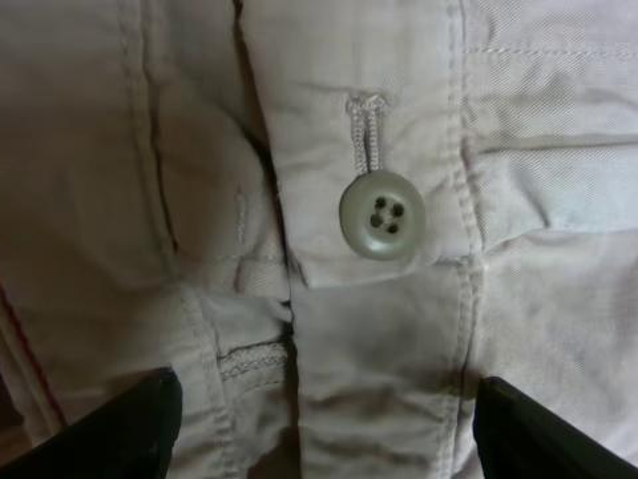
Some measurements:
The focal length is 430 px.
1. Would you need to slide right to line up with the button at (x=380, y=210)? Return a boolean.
true
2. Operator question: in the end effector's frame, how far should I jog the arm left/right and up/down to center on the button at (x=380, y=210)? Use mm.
11 millimetres right, 40 millimetres up
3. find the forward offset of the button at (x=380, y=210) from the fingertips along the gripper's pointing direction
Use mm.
8 millimetres
